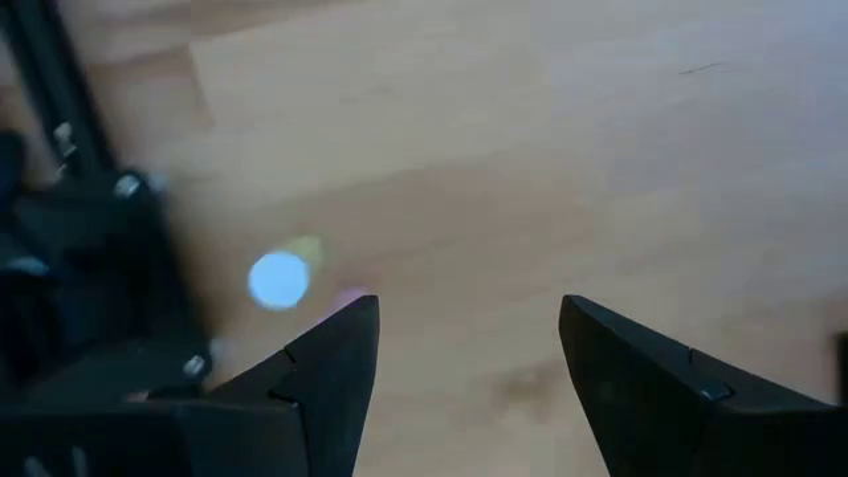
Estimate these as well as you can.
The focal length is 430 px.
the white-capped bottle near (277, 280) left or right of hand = left
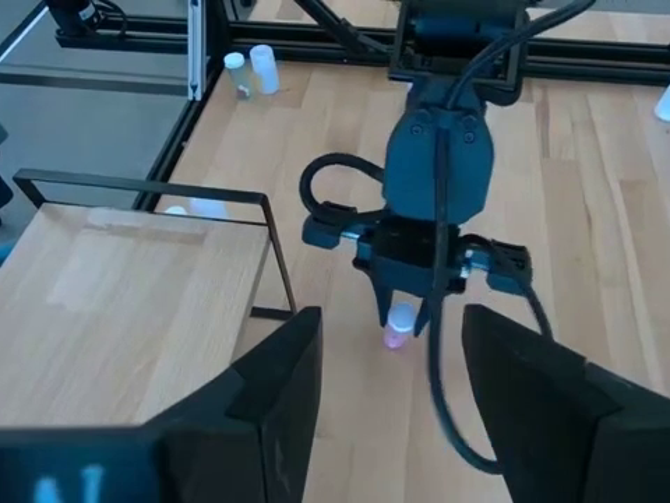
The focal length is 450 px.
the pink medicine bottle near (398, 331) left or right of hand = right
